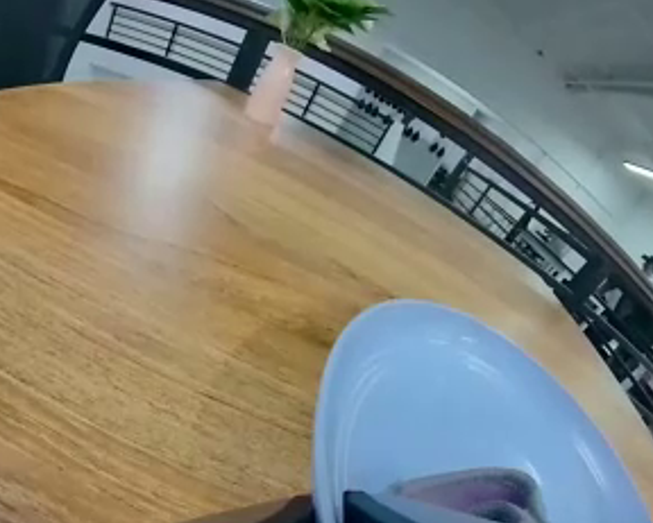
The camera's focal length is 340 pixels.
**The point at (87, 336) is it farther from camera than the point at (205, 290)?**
No

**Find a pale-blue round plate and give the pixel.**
(472, 399)

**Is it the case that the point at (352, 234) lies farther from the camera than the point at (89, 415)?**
Yes

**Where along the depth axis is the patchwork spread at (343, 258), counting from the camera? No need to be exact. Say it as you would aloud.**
Not visible

